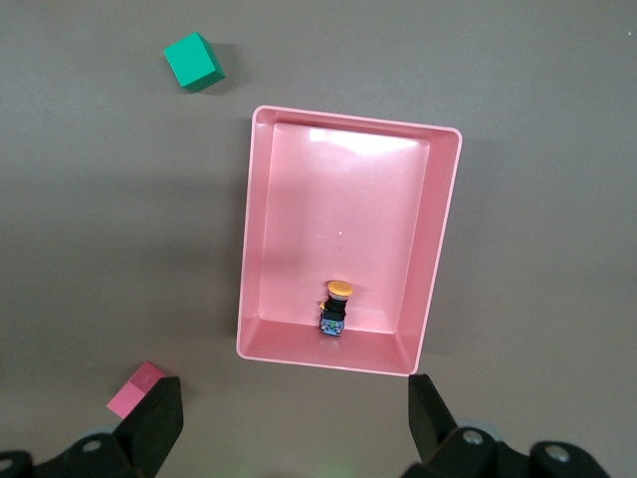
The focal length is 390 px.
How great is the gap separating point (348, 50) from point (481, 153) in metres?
0.234

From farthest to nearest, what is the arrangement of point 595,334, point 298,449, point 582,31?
point 298,449
point 595,334
point 582,31

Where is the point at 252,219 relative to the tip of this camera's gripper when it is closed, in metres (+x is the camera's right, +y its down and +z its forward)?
(-0.079, -0.087, 0.342)

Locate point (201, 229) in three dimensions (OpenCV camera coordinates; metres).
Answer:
(-0.179, -0.016, 0.578)

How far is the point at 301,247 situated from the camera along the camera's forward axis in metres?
0.583

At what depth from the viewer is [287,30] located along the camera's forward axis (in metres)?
0.514

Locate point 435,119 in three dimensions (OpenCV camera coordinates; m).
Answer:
(0.160, -0.168, 0.536)

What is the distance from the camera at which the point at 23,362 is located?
25.05 inches

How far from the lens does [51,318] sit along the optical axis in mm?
616

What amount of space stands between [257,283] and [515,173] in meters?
0.408

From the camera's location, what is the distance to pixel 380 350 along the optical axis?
1.924ft

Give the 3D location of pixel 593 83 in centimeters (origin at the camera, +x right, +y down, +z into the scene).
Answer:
(37.2, -21.5, 52.0)

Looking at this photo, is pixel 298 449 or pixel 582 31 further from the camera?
pixel 298 449

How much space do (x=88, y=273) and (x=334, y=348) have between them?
0.401m

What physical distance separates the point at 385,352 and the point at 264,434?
268mm

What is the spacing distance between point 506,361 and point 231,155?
0.537 metres

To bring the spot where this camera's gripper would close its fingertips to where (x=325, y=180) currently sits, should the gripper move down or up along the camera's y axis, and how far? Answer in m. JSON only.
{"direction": "up", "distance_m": 0.146}

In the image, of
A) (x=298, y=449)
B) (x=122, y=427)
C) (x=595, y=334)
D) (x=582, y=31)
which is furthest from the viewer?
(x=298, y=449)

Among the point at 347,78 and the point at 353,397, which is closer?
the point at 347,78

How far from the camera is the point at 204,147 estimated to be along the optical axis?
0.551 meters

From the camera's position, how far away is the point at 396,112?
0.534 metres

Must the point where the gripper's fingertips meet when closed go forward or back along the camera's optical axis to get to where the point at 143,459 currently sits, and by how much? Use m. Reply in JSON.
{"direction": "back", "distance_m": 0.046}

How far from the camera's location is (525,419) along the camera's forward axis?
2.108 ft

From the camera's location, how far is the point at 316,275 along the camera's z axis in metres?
0.593

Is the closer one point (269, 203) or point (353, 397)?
point (269, 203)

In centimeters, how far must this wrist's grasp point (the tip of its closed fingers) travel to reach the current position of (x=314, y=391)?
51.2

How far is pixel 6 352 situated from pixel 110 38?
0.528 metres
